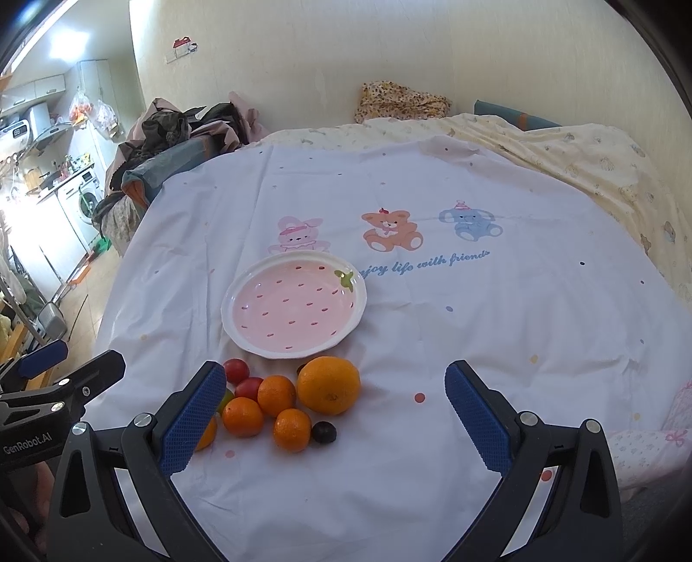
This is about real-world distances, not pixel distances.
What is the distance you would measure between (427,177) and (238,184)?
0.501m

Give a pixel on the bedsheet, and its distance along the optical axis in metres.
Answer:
(476,328), 0.290 metres

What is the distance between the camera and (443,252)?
0.404 meters

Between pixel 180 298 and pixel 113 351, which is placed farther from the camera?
pixel 180 298

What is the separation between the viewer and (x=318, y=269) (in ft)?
1.350

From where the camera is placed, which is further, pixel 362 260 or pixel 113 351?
pixel 362 260

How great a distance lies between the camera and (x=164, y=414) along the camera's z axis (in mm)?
68

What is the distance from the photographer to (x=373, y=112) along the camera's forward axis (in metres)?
1.371

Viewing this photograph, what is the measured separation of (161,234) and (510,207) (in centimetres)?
77.1

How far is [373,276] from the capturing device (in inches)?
15.29

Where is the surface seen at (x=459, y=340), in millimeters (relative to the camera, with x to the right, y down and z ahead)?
(145, 62, 284)

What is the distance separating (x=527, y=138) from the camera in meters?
0.663

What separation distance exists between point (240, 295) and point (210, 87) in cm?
158.3

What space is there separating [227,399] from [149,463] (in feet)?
0.757

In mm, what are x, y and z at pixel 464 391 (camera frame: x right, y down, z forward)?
(50, 40, 88)

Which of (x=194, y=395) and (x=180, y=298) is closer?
(x=194, y=395)

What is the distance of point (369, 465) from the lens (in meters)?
0.197

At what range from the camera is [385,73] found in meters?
1.242
